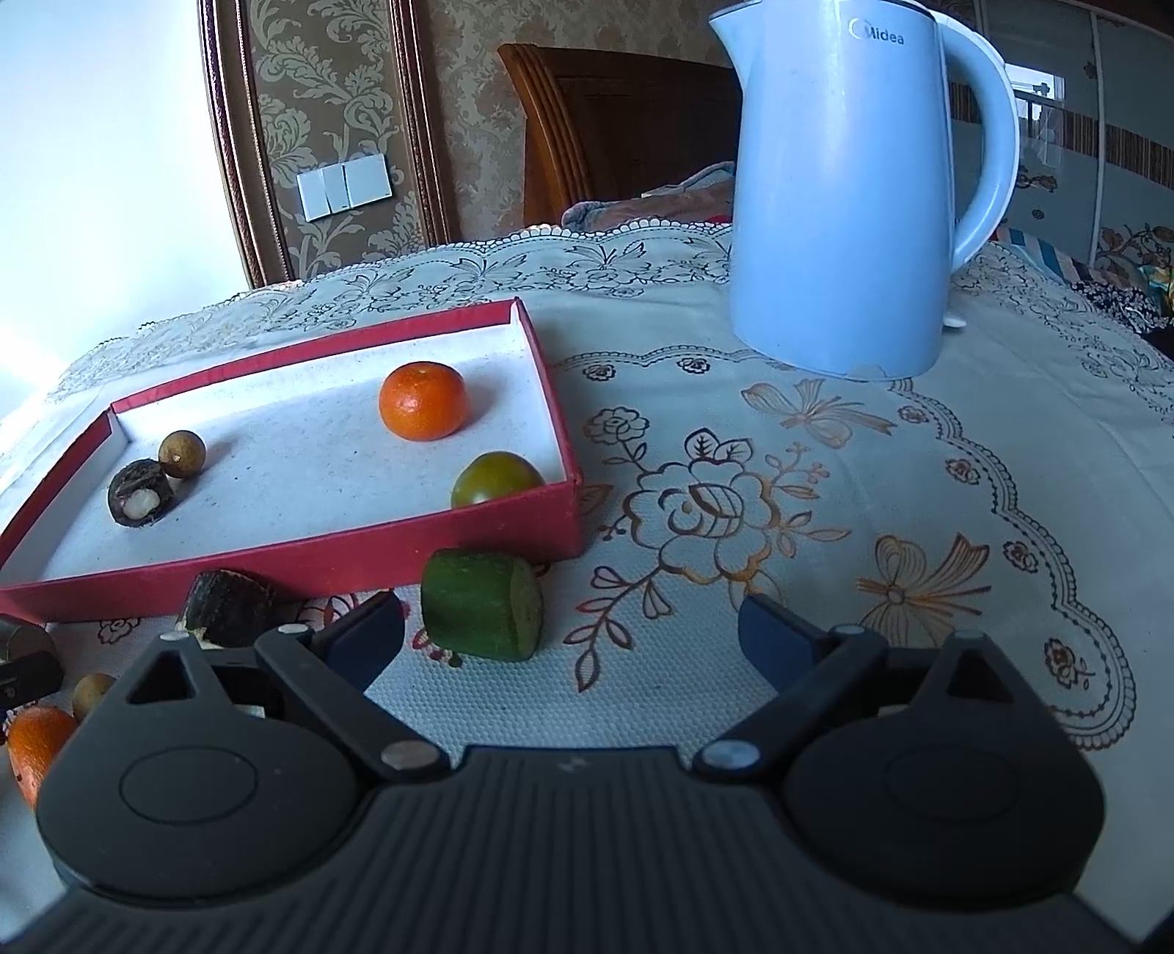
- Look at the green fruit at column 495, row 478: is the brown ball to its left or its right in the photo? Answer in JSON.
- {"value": "left"}
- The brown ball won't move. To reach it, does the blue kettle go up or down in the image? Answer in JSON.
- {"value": "down"}
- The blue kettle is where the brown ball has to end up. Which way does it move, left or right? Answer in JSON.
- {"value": "right"}
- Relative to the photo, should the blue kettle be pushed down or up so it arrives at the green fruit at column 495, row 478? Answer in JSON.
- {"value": "down"}
